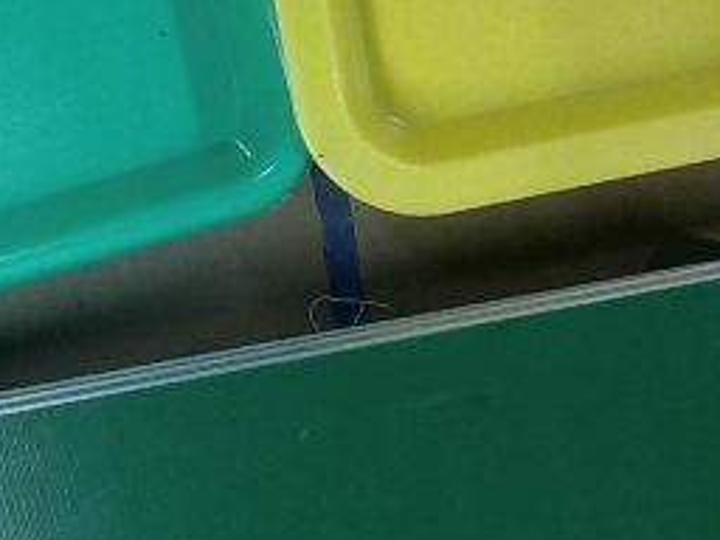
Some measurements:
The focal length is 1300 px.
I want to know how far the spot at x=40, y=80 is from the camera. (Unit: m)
Roughly 0.377 m.
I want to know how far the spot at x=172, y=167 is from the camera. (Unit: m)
Roughly 0.381 m.
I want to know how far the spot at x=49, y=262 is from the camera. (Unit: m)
Roughly 0.361 m.
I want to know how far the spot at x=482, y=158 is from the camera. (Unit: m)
Roughly 0.367 m.
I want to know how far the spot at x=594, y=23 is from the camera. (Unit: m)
Roughly 0.391 m.
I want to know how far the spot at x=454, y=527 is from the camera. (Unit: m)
Roughly 0.339 m.
